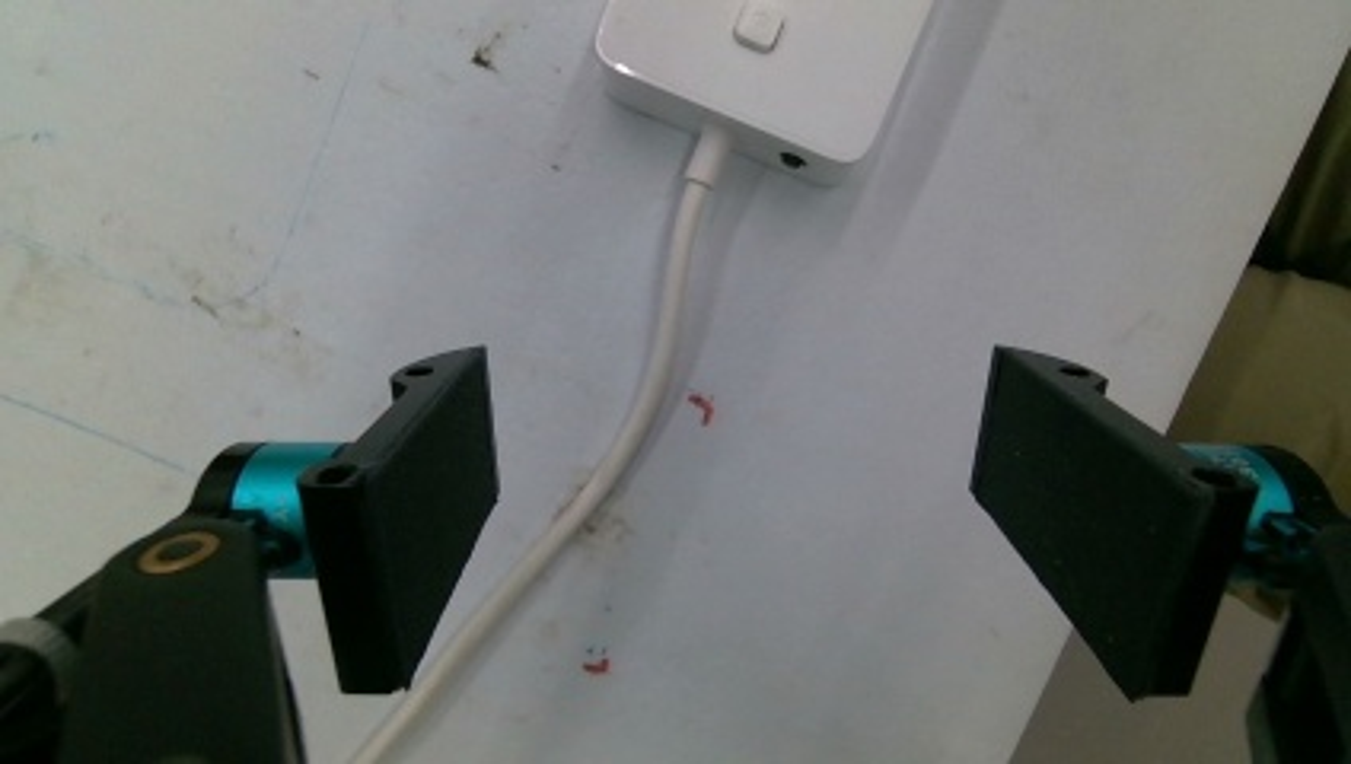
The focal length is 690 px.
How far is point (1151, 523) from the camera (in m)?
0.074
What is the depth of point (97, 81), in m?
0.230
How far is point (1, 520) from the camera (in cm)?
24.0
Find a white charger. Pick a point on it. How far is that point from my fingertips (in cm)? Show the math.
Where the fingertips would meet: pixel (734, 428), depth ≈ 11.4 cm
White charger: pixel (775, 68), depth ≈ 19.7 cm
Forward = object depth − fingertip depth = 19.7 − 11.4 = 8.3 cm
Right of the fingertips ≈ 1.9 cm
Down from the fingertips ≈ -9.7 cm
Total distance = √(forward² + right² + down²) = √(8.3² + 1.9² + (-9.7)²) = 12.9 cm
